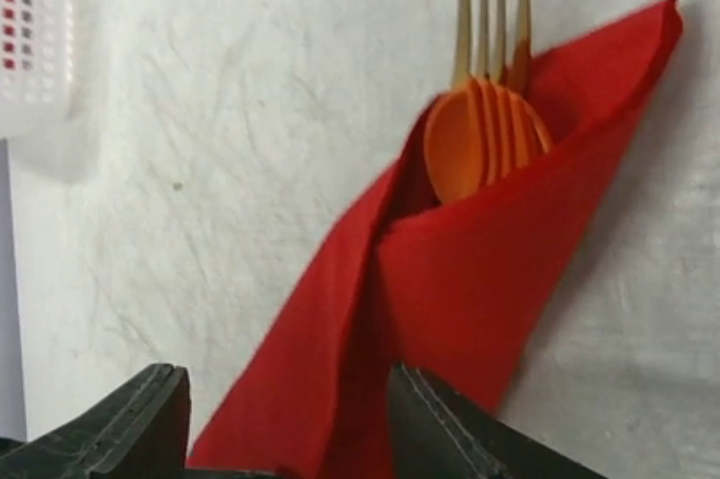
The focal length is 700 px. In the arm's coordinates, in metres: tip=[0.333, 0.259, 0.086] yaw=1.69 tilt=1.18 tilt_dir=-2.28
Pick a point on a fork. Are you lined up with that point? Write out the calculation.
Fork: pixel (483, 133)
Spot straight below the gripper: (476, 342)
Gap right in the picture ~ -0.001 m
Gap up in the picture ~ 0.053 m
Picture right, in the arm's axes = (cos(yaw), sin(yaw)) = (cos(1.69), sin(1.69)) = (-0.119, 0.993)
Picture up, in the arm's axes = (-sin(yaw), cos(yaw)) = (-0.993, -0.119)
Move = gap right * picture right + gap up * picture up = -0.001 * (-0.119, 0.993) + 0.053 * (-0.993, -0.119) = (-0.053, -0.007) m
Goal = tip + move = (0.333, 0.259) + (-0.053, -0.007) = (0.280, 0.252) m
Distance to move = sqrt((-0.053)**2 + (-0.007)**2) = 0.053 m
Lined up (within 0.02 m)? 0.053 >= 0.02, so no
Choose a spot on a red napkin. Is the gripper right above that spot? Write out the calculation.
Red napkin: pixel (431, 286)
Spot straight below the gripper: (476, 342)
Gap right in the picture ~ -0.005 m
Gap up in the picture ~ 0.015 m
Picture right, in the arm's axes = (cos(yaw), sin(yaw)) = (cos(1.69), sin(1.69)) = (-0.119, 0.993)
Picture up, in the arm's axes = (-sin(yaw), cos(yaw)) = (-0.993, -0.119)
Move = gap right * picture right + gap up * picture up = -0.005 * (-0.119, 0.993) + 0.015 * (-0.993, -0.119) = (-0.014, -0.007) m
Goal = tip + move = (0.333, 0.259) + (-0.014, -0.007) = (0.319, 0.252) m
Distance to move = sqrt((-0.014)**2 + (-0.007)**2) = 0.016 m
Lined up (within 0.02 m)? 0.016 < 0.02, so yes
